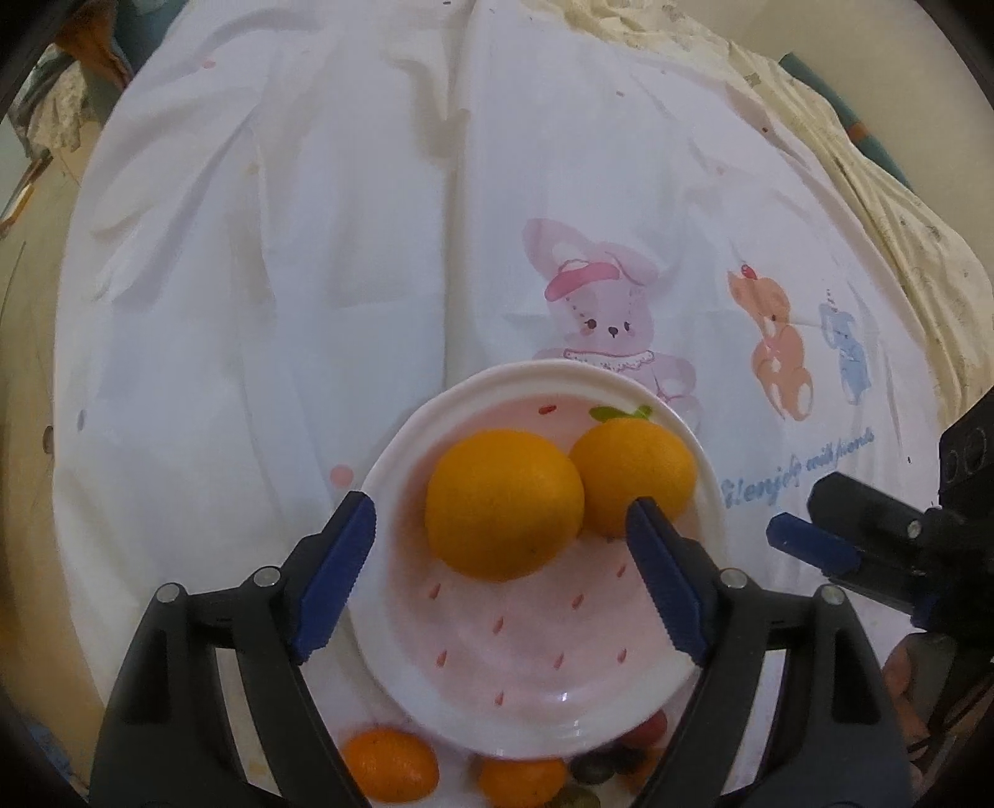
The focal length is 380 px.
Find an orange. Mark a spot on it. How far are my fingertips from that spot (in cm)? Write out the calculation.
Where the fingertips would meet: pixel (498, 499), depth ≈ 13.1 cm
Orange: pixel (505, 498), depth ≈ 12.9 cm
Ahead = object depth - fingertip depth = 12.9 - 13.1 = -0.2 cm
Right of the fingertips ≈ 0.2 cm
Down from the fingertips ≈ -0.1 cm
Total distance = √(ahead² + right² + down²) = √((-0.2)² + 0.2² + (-0.1)²) = 0.3 cm
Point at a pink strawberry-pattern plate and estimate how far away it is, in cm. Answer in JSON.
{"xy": [550, 663], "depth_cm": 16.2}
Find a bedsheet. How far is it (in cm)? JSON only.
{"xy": [333, 211], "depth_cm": 17.8}
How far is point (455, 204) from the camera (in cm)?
19.5
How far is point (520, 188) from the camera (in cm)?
22.6
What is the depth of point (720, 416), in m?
0.220
